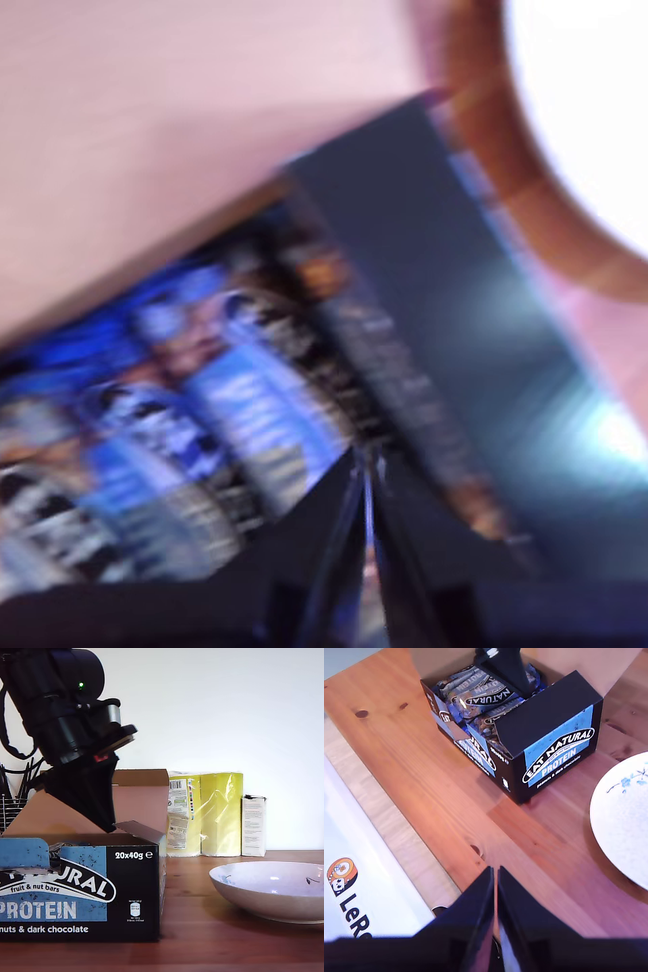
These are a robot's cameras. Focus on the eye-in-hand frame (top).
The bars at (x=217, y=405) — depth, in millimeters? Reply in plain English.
In camera coordinates, the bars at (x=217, y=405) has a depth of 163 millimeters.
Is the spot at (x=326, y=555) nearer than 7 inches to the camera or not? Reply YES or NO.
YES
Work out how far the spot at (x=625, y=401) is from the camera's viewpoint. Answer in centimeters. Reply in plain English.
Looking through the camera, the spot at (x=625, y=401) is about 25.1 centimeters away.
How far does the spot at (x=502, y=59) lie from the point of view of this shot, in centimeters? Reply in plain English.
The spot at (x=502, y=59) sits 24.7 centimeters from the camera.
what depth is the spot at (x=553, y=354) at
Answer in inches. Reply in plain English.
The spot at (x=553, y=354) sits 5.5 inches from the camera.
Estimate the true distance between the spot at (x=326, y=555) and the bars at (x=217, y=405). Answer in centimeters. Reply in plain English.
distance from the spot at (x=326, y=555) to the bars at (x=217, y=405) is roughly 8.3 centimeters
